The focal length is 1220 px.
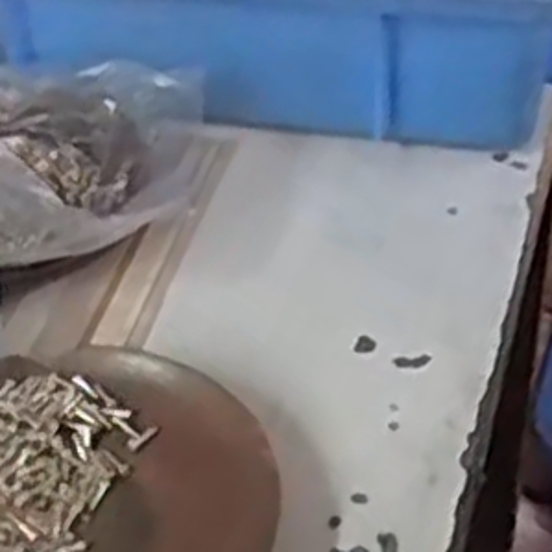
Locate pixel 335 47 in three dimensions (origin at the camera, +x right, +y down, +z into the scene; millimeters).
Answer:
(21, -82, 440)

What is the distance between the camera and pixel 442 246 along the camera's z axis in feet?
1.427

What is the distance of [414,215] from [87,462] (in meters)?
0.165

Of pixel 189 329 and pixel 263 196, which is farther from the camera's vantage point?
pixel 263 196

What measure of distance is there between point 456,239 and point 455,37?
2.75 inches

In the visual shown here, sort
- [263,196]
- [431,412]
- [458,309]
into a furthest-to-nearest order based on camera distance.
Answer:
[263,196]
[458,309]
[431,412]

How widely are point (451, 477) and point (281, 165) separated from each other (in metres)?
0.169

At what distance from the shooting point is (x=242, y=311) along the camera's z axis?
41.2 cm

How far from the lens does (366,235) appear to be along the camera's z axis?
1.452ft

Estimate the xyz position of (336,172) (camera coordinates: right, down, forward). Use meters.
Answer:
(0.023, -0.040, 0.471)

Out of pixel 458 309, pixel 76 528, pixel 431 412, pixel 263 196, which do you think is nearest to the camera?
pixel 76 528

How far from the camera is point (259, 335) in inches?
15.78

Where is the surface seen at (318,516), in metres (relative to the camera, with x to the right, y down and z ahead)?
(0.011, 0.067, 0.342)

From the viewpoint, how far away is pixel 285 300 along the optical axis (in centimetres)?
41.8

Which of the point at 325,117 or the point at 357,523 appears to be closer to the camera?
the point at 357,523

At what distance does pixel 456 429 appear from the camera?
36.4cm

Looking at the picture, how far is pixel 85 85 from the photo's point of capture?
46.9 cm

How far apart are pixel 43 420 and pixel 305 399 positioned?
8.0 cm

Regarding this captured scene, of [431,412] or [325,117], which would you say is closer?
[431,412]

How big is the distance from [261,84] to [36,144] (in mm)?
90

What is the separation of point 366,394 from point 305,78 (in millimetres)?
140

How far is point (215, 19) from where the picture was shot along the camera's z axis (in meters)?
0.449

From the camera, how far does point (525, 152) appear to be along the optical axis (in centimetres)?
47.1
